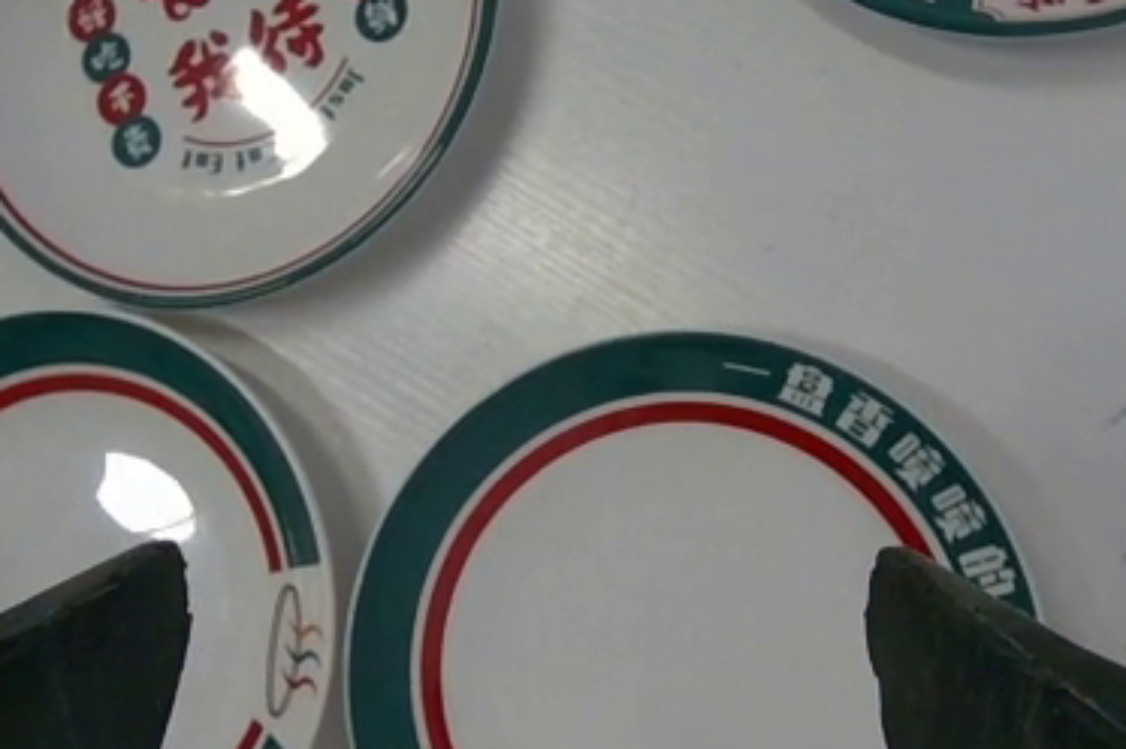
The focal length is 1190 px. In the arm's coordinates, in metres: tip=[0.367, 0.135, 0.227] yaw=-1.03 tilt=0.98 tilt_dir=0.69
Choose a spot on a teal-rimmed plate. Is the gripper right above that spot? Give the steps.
Teal-rimmed plate: pixel (52, 439)
Going straight down, the gripper lands at: (701, 549)
Offset right in the picture ≈ -0.220 m
Offset up in the picture ≈ 0.035 m
Picture right, in the arm's axes = (cos(yaw), sin(yaw)) = (cos(-1.03), sin(-1.03)) = (0.515, -0.857)
Picture up, in the arm's axes = (-sin(yaw), cos(yaw)) = (0.857, 0.515)
Move = offset right × picture right + offset up × picture up = -0.220 × (0.515, -0.857) + 0.035 × (0.857, 0.515) = (-0.083, 0.207) m
Goal = tip + move = (0.367, 0.135) + (-0.083, 0.207) = (0.284, 0.342) m
Distance to move = √((-0.083)² + 0.207²) = 0.223 m
Lined up (within 0.02 m)? 0.223 ≥ 0.02, so no
